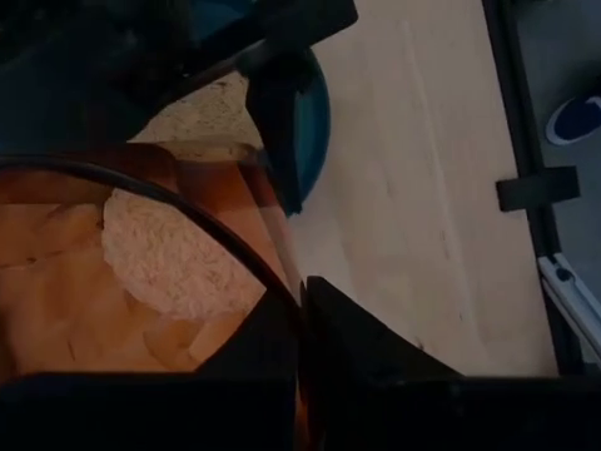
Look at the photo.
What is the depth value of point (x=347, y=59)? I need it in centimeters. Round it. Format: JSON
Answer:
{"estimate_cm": 32}
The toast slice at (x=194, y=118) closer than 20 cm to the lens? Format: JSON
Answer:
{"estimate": false}
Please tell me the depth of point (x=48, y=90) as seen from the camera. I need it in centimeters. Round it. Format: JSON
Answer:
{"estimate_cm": 10}
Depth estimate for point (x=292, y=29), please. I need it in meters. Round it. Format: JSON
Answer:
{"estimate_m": 0.14}
